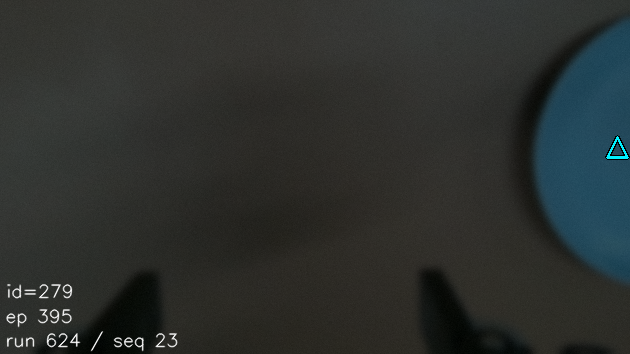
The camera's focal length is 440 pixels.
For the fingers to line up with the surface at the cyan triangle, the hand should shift 22.5 centimetres to the right.
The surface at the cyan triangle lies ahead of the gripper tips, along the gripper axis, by 14.8 centimetres.
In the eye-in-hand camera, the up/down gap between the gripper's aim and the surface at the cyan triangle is 2.0 centimetres up.
